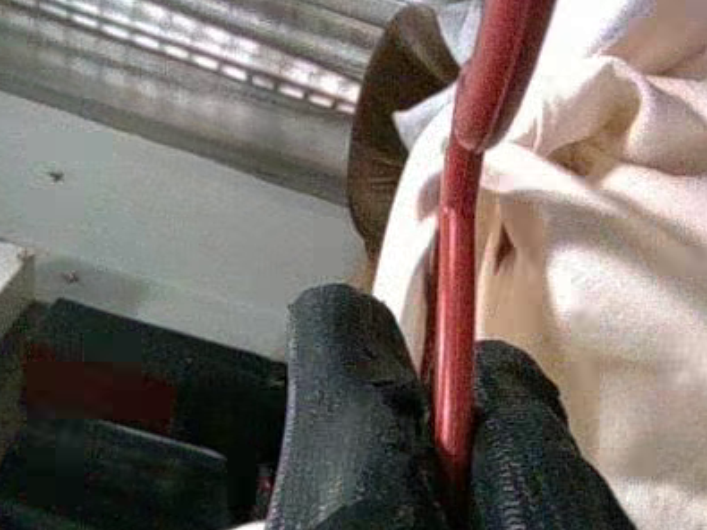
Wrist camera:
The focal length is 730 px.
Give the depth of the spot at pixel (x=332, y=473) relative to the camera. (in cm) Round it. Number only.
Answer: 6
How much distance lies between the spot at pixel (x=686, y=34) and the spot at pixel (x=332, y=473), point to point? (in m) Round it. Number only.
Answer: 0.15
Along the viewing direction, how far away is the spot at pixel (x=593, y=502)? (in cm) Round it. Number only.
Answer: 6
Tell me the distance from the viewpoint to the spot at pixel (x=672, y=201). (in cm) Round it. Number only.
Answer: 17
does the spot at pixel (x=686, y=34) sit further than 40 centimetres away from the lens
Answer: No
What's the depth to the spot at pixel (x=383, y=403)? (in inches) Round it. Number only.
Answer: 3
